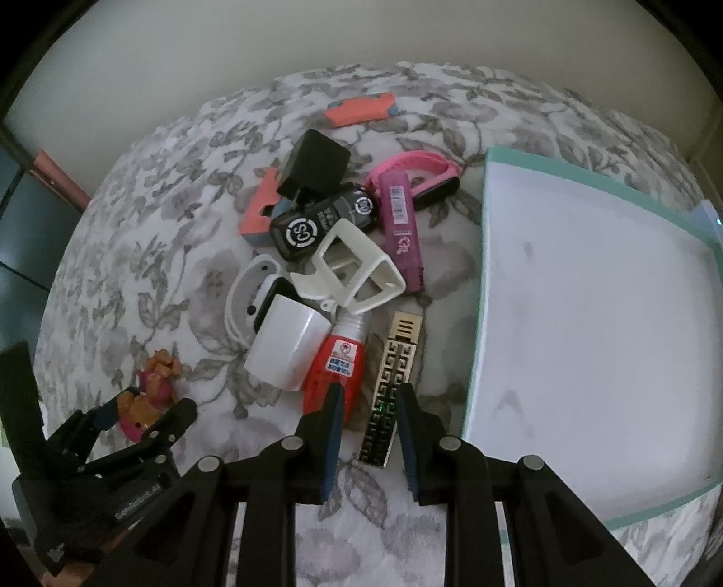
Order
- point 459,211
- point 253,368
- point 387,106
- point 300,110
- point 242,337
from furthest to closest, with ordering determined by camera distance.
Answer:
point 300,110
point 387,106
point 459,211
point 242,337
point 253,368

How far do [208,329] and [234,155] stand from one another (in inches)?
8.35

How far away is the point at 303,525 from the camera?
5.25 inches

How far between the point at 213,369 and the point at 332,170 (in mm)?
167

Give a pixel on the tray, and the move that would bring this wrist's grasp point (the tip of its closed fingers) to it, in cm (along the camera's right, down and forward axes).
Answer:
(588, 325), offset (13.8, -3.2, 0.4)

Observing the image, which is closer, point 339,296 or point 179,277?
point 339,296

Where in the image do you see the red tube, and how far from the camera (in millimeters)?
[332, 370], 141 millimeters

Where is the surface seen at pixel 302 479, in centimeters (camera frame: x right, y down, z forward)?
(-1.7, 4.4, 6.5)

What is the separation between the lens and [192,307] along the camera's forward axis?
197 millimetres

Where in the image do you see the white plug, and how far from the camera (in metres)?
[287, 346], 0.128 metres

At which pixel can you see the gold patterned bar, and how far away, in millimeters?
(393, 361), 136 millimeters

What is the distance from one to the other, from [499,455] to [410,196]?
0.162 metres

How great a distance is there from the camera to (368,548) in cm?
12.3

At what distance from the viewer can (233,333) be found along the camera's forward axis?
16.0 cm

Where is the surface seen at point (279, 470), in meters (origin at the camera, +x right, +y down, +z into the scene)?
(-0.023, 0.041, 0.064)

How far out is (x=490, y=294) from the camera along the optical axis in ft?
0.502

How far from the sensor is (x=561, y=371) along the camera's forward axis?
0.131 metres

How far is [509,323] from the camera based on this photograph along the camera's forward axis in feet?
0.478

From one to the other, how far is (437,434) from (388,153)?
215 millimetres

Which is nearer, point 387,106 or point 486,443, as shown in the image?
point 486,443

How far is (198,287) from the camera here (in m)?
0.202
